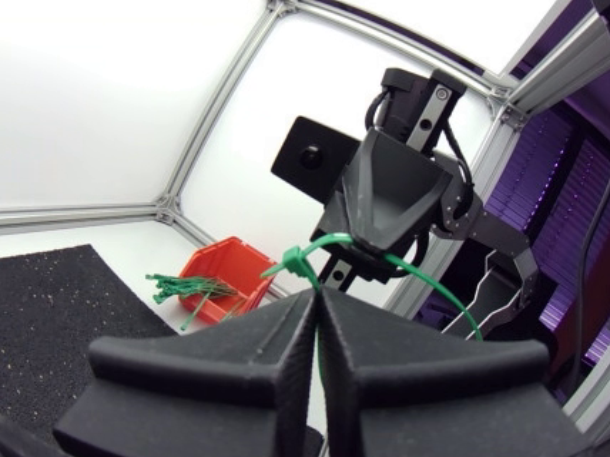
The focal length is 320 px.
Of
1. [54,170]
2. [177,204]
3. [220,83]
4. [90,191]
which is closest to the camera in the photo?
[54,170]

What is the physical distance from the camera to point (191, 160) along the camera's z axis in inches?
35.54

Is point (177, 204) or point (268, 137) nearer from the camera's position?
point (268, 137)

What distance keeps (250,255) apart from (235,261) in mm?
40

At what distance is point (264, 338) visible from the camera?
59 millimetres

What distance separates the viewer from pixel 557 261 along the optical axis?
6.729 feet

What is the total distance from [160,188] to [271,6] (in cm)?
64.2

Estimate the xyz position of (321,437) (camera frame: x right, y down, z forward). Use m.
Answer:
(0.024, 0.348, 0.455)

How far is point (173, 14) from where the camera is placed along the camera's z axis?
55.5 cm

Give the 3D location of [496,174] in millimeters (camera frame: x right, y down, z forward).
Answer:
(465, -127, 679)

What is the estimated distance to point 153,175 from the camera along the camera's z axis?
2.773ft

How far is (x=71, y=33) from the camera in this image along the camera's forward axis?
0.381 metres

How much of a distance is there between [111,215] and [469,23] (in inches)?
36.84

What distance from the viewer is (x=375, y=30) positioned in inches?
28.52

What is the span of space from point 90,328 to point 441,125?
51.9 cm

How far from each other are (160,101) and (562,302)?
118.64 inches

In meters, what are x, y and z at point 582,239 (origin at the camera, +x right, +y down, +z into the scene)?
(2.300, 0.137, 1.962)

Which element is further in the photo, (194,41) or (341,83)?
(341,83)

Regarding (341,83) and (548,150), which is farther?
(548,150)

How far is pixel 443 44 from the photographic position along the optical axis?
0.635 metres

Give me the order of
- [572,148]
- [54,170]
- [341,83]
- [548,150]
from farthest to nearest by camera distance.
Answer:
[548,150]
[572,148]
[341,83]
[54,170]

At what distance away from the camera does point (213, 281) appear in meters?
0.686

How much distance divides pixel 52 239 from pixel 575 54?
101.6 cm
